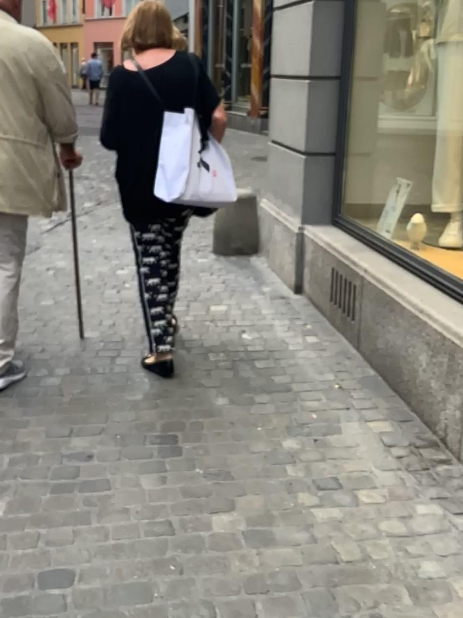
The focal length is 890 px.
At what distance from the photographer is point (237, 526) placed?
2552 mm

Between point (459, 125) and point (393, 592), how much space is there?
256 cm

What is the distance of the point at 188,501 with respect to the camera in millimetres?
2693

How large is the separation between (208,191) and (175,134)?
0.27 metres

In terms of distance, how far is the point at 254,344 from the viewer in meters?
4.08

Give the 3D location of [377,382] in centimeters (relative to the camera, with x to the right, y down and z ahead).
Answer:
(59, 30, 365)

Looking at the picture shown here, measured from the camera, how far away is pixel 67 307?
183 inches

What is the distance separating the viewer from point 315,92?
4.84 meters

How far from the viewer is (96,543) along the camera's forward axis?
8.09ft

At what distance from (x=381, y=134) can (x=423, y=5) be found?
0.71m

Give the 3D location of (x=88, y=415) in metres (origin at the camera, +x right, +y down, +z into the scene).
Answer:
(-0.54, 0.40, 3.34)

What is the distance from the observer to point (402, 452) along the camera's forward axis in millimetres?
3023

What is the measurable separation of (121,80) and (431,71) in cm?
193

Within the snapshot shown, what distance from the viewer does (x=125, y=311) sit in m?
4.58

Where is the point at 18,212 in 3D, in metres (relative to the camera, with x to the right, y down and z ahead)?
(-0.87, -0.39, 3.56)

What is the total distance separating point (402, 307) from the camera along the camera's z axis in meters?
3.45
